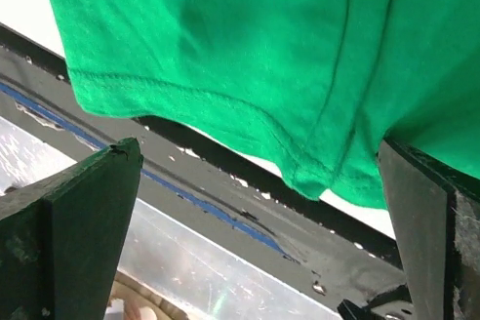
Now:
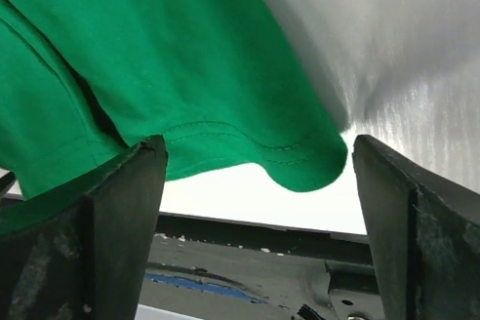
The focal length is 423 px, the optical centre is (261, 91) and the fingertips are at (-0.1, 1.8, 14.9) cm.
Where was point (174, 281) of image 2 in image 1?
[203, 205]
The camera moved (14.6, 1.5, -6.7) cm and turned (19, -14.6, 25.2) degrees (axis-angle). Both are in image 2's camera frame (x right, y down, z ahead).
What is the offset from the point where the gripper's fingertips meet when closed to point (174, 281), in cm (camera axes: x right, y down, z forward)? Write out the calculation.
In image 1: (203, 205)
Lens distortion: small
Corrected for the turn = (203, 205) rotated by (-19, 14.6, -25.2) degrees = (407, 368)
Shift in x = 407 - 174 = 233 px
Pixels from centre = 407 - 261 = 146 px
Depth = (focal length * move right - pixels from centre * move ahead) / shift = (423 * 14.6 - 146 * (-6.7)) / 233 = (6175.8 - (-978.2)) / 233 = 7154 / 233 = 30.7 cm
Right of the camera = (x - centre x) * depth / focal length = (174 - 261) * 30.7 / 423 = -6.3 cm
Down from the camera = (y - centre y) * depth / focal length = (281 - 91) * 30.7 / 423 = 13.8 cm
Offset = (right, down, depth) - fingertips = (-6.3, 13.8, 30.7) - (-0.1, 1.8, 14.9) = (-6.2, 12.0, 15.8) cm
Between the fingers? no
